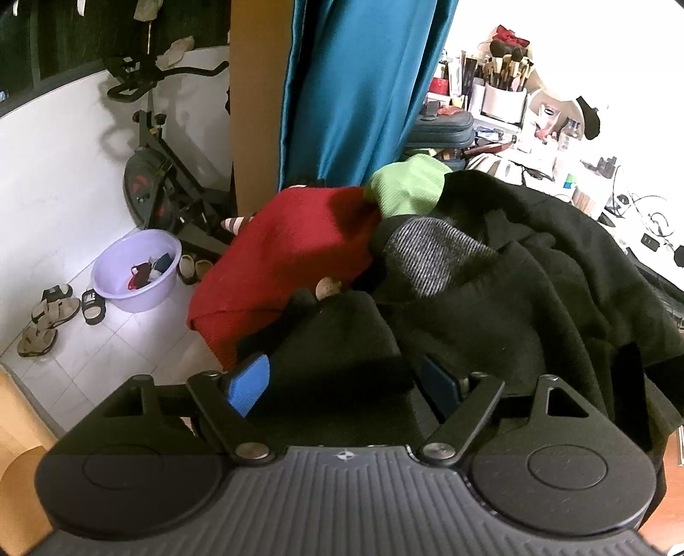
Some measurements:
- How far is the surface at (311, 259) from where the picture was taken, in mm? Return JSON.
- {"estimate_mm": 344}
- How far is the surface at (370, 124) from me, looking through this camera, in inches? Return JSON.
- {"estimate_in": 18.7}
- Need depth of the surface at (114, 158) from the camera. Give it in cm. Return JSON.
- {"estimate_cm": 134.7}
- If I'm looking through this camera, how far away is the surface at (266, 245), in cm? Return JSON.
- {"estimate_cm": 40.9}
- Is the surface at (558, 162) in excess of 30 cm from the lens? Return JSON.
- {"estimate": true}
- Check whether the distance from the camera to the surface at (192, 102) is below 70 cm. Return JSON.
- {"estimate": false}
